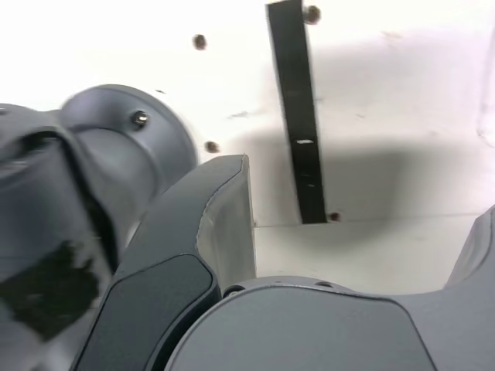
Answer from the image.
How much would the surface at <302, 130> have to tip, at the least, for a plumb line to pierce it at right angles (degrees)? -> approximately 0 degrees
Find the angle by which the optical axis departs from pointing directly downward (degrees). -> approximately 33 degrees
